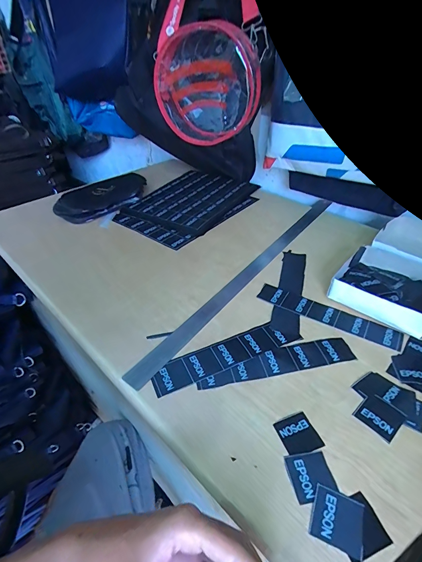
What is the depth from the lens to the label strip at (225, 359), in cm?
40.0
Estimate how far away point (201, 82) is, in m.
0.610
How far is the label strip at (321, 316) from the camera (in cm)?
45.8
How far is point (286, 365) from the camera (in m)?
0.390
